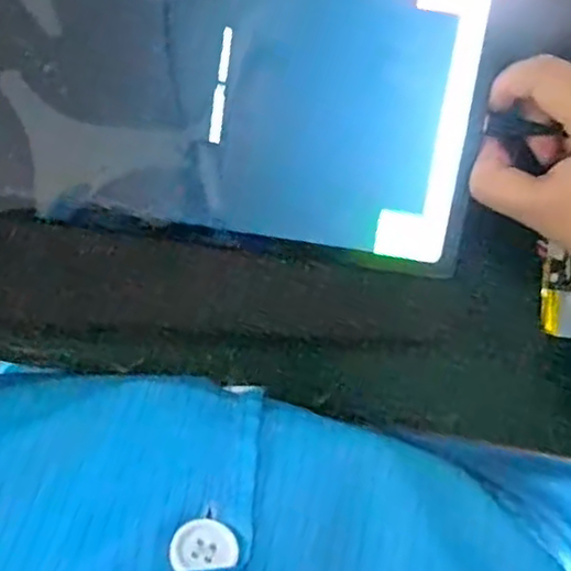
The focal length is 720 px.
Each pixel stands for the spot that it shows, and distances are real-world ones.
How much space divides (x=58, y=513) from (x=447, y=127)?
219mm

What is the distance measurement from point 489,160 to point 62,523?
22.3 cm

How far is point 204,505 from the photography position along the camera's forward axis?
236mm

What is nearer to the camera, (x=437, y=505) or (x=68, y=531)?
(x=68, y=531)

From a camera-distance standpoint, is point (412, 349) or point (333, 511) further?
point (412, 349)

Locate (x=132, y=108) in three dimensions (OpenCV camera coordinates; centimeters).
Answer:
(-7.2, -8.4, 32.8)

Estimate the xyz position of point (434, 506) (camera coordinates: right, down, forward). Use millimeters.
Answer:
(52, 75, 269)

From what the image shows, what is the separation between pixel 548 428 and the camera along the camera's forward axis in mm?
368

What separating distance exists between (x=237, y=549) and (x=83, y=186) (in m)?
0.19

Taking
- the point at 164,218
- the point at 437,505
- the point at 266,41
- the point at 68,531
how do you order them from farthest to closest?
the point at 164,218
the point at 266,41
the point at 437,505
the point at 68,531

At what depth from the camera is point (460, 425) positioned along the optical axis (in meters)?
0.37

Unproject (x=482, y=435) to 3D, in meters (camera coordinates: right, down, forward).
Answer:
(0.095, 0.070, 0.368)

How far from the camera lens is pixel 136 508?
0.23 meters

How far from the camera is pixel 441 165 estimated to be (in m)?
0.33

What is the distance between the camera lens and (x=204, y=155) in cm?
33.0

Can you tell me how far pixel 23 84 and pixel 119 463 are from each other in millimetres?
180

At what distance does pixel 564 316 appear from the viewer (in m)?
0.37

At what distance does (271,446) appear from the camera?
260 millimetres

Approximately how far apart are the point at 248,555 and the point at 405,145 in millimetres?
186

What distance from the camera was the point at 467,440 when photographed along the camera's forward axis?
367mm

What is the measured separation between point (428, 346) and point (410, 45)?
0.15 meters

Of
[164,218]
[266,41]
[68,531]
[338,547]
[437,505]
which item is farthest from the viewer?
[164,218]

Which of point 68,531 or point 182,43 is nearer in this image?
point 68,531
